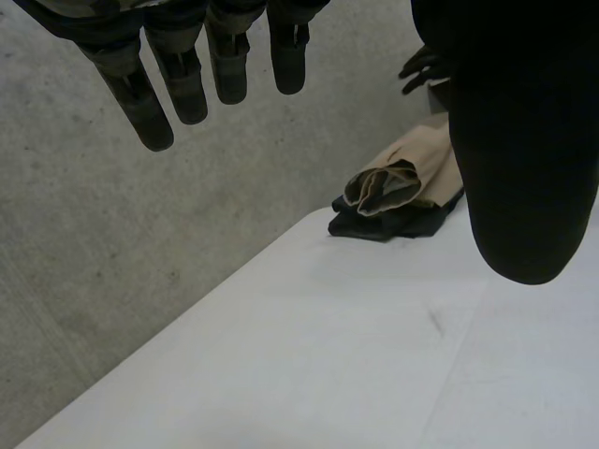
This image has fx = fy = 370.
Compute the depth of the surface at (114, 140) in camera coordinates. About 665 millimeters.
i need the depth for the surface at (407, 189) Close to 608 millimeters.
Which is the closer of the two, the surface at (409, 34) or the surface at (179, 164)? The surface at (179, 164) is nearer.
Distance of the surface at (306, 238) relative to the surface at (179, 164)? Around 314 millimeters, point to point.
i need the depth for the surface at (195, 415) Somewhere near 422 millimeters.
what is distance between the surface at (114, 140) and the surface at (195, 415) ~498 millimeters
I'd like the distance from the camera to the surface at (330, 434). It's about 325 millimeters away.
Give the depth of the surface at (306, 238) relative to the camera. Close to 831 millimeters.
